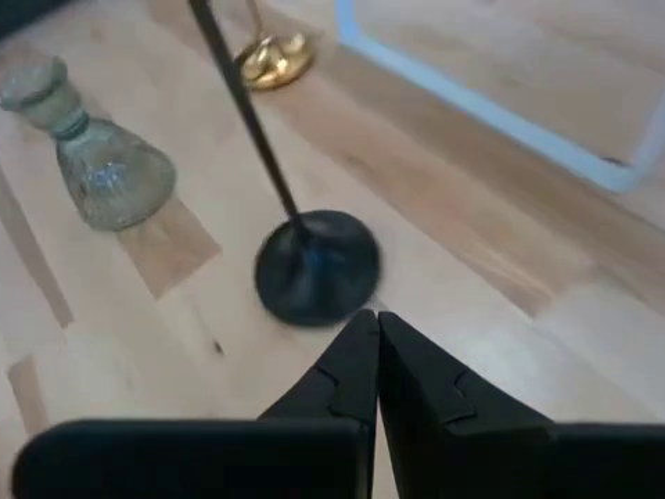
What depth does the camera see the surface at <365, 118> at? Answer: 29.5 cm.
Are the camera and the surface at <585, 96> more than 20 cm apart? Write 1 for yes and 0 for no. Answer: 1
Tell me how far it is between the surface at <643, 33> and the surface at <365, 118>. Answer: 18.2 cm.
If I'm looking through this camera, how far away is the surface at <450, 144>? Answer: 26.8 cm.
Less than 51 cm from the camera: is that where the surface at <473, 100> is? Write 1 for yes and 0 for no. Answer: 1
